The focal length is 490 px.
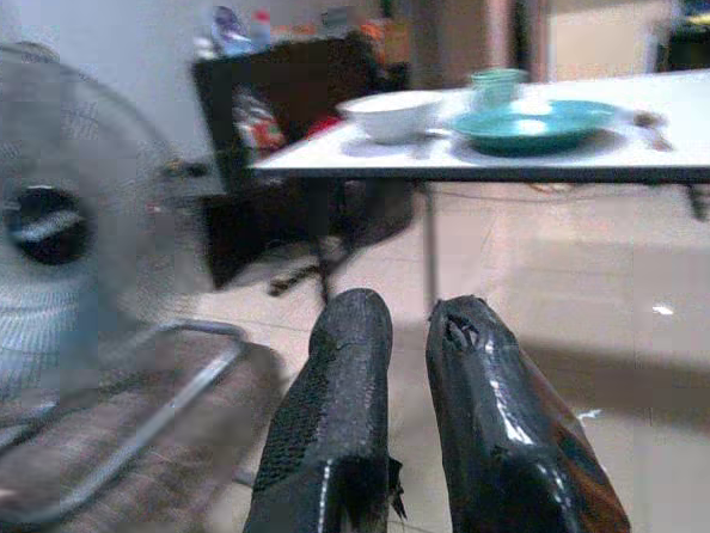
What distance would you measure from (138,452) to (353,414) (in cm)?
67.1

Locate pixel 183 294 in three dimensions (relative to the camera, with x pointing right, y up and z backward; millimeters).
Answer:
(-266, -45, -761)

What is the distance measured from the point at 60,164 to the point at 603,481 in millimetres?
664

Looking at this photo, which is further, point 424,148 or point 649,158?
point 424,148

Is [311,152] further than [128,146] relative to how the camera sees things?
Yes

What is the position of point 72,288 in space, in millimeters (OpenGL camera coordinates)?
(-351, -28, -612)

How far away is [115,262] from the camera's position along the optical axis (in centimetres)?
64.3

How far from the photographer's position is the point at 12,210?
1.811 feet

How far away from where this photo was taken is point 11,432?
686mm

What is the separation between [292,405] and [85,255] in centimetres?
62.7

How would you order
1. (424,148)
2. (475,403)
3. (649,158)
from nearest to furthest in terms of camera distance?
1. (475,403)
2. (649,158)
3. (424,148)

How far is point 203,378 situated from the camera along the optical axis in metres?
0.741

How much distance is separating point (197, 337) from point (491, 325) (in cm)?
83.3

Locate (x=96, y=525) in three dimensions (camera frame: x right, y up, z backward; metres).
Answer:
(-0.304, -0.305, -0.572)

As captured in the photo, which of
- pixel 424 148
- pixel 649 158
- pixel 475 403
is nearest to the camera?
pixel 475 403

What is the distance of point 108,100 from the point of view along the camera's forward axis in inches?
25.09

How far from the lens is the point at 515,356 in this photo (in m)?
0.069

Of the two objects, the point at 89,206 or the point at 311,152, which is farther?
the point at 311,152

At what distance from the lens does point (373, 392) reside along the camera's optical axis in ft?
0.216

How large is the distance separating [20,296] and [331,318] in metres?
0.631

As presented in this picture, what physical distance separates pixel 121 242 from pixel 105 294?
7.4 cm

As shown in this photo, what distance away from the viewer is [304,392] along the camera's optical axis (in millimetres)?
67

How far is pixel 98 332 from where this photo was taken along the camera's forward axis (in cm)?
67.5
